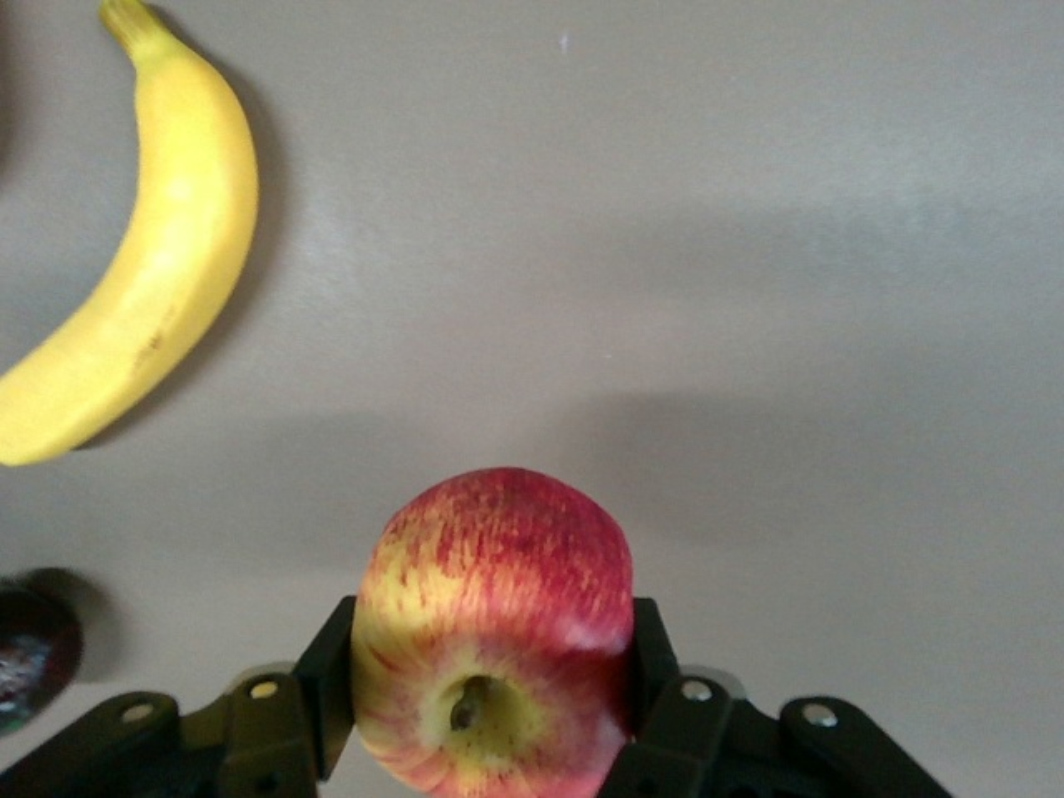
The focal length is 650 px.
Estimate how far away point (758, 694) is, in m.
0.311
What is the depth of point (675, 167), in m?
0.256
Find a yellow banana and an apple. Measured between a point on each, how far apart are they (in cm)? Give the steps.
Yellow banana: pixel (152, 268), depth ≈ 22.9 cm
Apple: pixel (501, 582), depth ≈ 12.7 cm
Difference across the image ≈ 15.6 cm
Depth difference = 22.9 - 12.7 = 10.2 cm
Straight-line distance = √(difference across the image² + depth difference²) = √(15.6² + 10.2²) = 18.6 cm
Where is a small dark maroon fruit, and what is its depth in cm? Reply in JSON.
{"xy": [25, 650], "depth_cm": 26.5}
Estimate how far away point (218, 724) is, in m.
0.107
